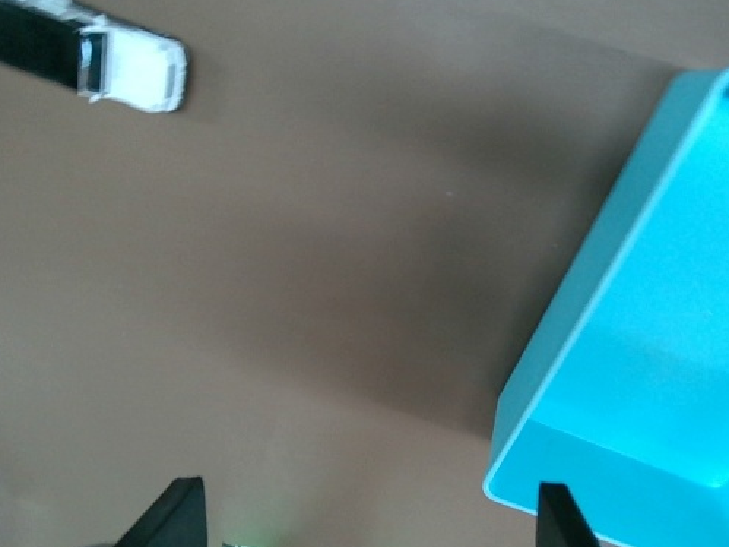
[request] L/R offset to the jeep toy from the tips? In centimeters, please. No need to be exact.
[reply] left: 20 centimetres
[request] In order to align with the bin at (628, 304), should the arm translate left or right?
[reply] right
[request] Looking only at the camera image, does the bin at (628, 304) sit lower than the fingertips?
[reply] no
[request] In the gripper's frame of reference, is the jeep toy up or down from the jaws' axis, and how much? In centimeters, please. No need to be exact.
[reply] up: 19 centimetres
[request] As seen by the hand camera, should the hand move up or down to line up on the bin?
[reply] up
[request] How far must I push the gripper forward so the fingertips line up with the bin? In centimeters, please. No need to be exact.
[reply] 28 centimetres
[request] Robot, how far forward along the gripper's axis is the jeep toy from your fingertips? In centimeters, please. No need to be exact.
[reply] 23 centimetres
